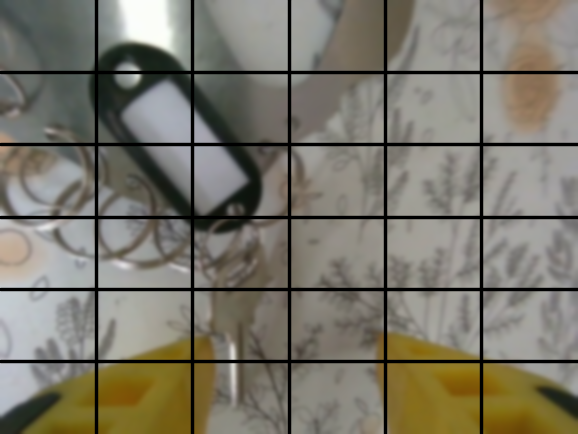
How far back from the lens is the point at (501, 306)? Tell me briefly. I'd estimate 145 mm.
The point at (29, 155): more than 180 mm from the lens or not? no
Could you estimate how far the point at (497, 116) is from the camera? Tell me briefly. About 125 mm from the camera.
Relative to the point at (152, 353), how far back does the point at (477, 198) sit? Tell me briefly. Around 50 mm, I think.
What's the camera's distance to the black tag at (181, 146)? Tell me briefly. 82 mm or so.
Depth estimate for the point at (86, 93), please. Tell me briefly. About 82 mm.
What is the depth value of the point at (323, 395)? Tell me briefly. The depth is 123 mm.
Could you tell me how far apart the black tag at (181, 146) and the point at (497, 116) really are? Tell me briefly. About 109 mm, straight-line.
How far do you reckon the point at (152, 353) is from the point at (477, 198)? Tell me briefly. Somewhere around 118 mm.
